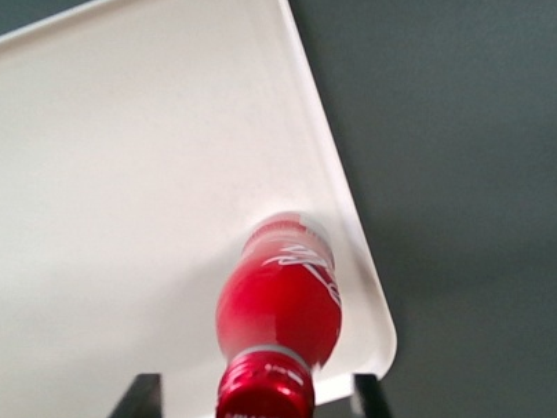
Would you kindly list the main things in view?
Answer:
A red bottle, a white tray and dark gripper tips
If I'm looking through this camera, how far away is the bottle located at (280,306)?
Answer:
18.7cm
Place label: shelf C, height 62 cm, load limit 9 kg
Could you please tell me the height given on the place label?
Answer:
62 cm
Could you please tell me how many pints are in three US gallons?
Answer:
24 pints
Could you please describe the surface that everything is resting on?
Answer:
Everything is resting on a plain, dark grey surface.
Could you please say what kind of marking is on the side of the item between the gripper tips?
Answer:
White, script-like lettering
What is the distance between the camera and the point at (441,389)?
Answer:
33.4cm
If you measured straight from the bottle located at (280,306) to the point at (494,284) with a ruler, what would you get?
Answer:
19.0cm
